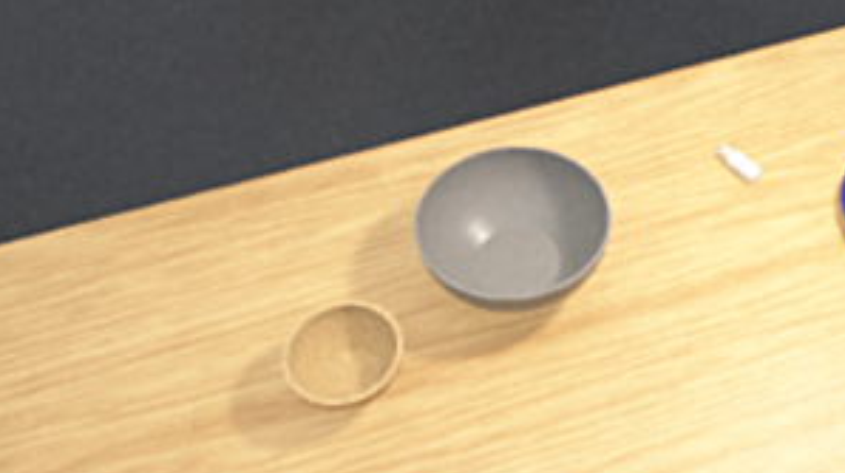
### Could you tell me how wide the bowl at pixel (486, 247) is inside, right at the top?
about 7 inches

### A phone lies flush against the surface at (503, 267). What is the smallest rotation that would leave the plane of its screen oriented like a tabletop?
about 0°

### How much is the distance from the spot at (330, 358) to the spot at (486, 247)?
about 7 inches

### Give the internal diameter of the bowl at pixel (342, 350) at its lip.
about 4 inches

